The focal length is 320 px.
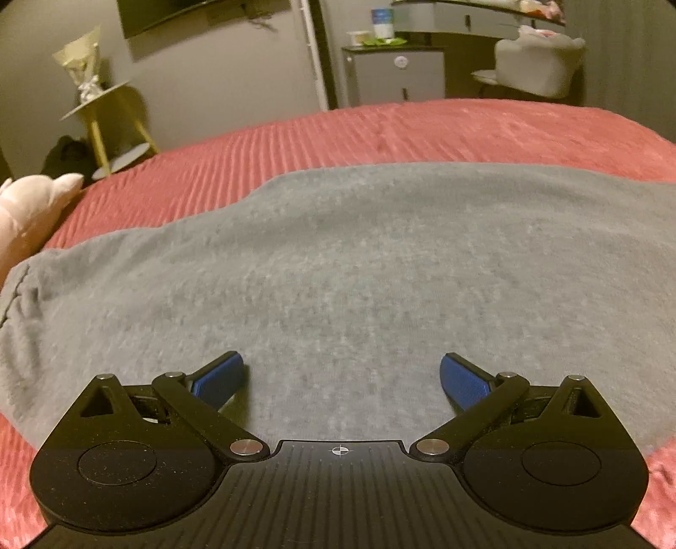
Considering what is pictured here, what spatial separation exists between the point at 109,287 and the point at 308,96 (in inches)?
70.25

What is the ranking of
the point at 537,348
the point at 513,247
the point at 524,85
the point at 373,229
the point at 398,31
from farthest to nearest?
the point at 398,31 > the point at 524,85 > the point at 373,229 > the point at 513,247 > the point at 537,348

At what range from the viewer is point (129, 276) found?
0.226 m

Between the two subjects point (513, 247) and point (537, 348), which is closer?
point (537, 348)

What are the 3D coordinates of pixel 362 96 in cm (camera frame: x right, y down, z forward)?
(11.2, -83.7, 129.0)

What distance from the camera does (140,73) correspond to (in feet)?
4.291

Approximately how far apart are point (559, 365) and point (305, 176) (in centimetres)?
24.2

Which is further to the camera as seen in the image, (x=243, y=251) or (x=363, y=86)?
(x=363, y=86)

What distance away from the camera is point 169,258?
9.28 inches

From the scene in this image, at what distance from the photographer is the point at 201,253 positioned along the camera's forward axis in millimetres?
233

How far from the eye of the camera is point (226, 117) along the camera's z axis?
1.641 m

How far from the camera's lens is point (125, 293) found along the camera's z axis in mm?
214

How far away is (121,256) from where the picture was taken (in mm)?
243

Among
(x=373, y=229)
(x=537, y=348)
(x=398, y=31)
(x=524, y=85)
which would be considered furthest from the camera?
(x=398, y=31)

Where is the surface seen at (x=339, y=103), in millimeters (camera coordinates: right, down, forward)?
(9, -910, 1470)

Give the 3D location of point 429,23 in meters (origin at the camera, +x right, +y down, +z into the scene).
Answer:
(0.416, -1.170, 1.056)

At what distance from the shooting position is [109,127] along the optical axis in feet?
4.626

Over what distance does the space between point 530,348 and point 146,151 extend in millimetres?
2035

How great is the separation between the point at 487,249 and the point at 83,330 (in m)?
0.301

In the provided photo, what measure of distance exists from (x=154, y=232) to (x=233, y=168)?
17.5cm

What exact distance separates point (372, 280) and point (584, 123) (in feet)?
1.987

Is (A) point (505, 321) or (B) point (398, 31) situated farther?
(B) point (398, 31)

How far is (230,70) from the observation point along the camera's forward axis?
1457 millimetres
